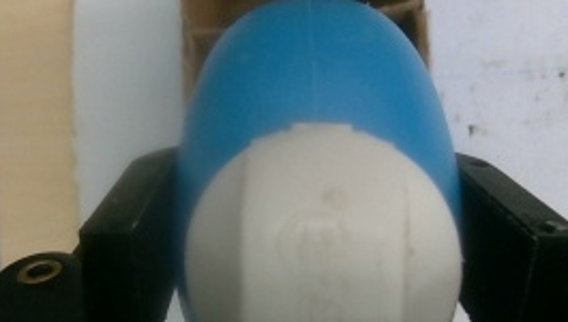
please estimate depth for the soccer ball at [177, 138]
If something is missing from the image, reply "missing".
missing
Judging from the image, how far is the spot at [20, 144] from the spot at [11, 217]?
About 6.3 cm.
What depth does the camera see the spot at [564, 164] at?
About 34.8 cm.
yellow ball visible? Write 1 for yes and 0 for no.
0
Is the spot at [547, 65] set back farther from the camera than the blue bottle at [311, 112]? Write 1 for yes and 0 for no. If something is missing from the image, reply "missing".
1
